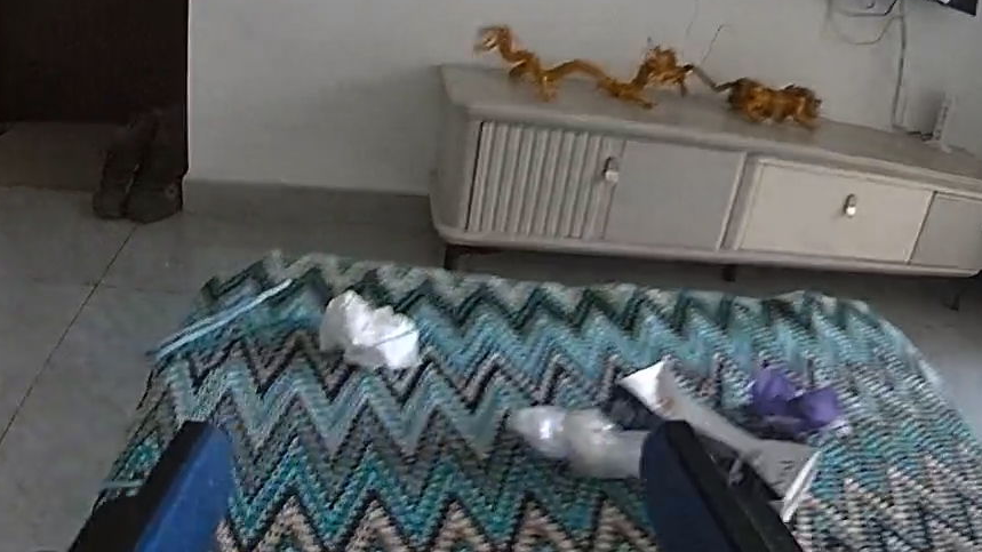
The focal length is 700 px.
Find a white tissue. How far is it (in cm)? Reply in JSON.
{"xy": [373, 337], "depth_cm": 43.2}
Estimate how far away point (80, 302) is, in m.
1.293
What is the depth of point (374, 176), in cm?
165.4
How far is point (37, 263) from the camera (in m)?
1.399
